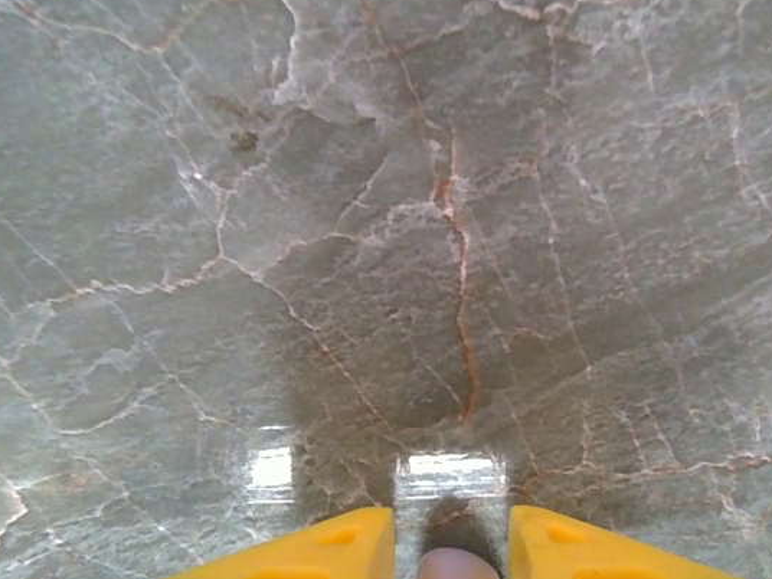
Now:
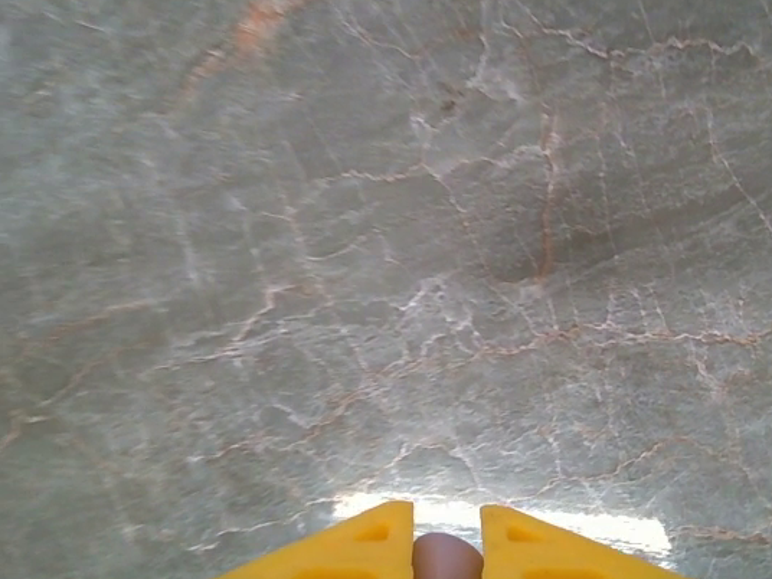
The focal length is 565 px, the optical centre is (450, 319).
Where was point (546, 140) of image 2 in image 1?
[443, 189]
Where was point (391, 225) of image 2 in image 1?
[192, 364]
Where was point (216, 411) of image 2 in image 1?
out of view
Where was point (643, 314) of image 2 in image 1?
[637, 445]
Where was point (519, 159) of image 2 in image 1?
[398, 228]
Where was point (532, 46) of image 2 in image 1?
[387, 7]
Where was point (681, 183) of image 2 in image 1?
[690, 240]
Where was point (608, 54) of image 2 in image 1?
[540, 11]
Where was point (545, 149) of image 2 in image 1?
[443, 205]
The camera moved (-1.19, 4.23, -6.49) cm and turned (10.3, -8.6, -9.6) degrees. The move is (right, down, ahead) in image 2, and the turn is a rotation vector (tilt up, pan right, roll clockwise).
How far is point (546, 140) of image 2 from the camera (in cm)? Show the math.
In image 1: (443, 189)
Lens distortion: small
With the camera's turn undone = (443, 189) rotated by (-10.3, 8.6, 9.6) degrees = (540, 299)
Parallax in y = 299 - 140 = 159 px
Pixels from centre = 299 - 319 = -20 px
Depth = (focal length * move down - pixels from centre * move ahead) / parallax = (565 * 4.23 - (-20) * (-6.49)) / 159 = (2389.95 - 129.8) / 159 = 2260.15 / 159 = 14.2 cm
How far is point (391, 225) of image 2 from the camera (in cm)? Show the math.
In image 1: (192, 364)
Lens distortion: small
With the camera's turn undone = (192, 364) rotated by (-10.3, 8.6, 9.6) degrees = (272, 427)
Parallax in y = 427 - 225 = 202 px
Pixels from centre = 427 - 319 = 108 px
Depth = (focal length * move down - pixels from centre * move ahead) / parallax = (565 * 4.23 - 108 * (-6.49)) / 202 = (2389.95 - (-700.92)) / 202 = 3090.87 / 202 = 15.3 cm
